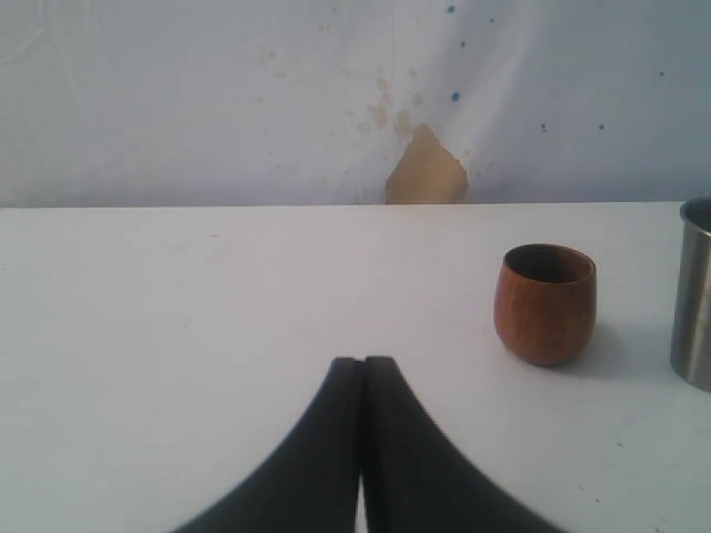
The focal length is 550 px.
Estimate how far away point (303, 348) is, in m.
0.45
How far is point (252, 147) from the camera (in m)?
0.70
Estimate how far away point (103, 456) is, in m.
0.37
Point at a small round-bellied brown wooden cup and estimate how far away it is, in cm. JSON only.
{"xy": [547, 299], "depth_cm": 37.9}
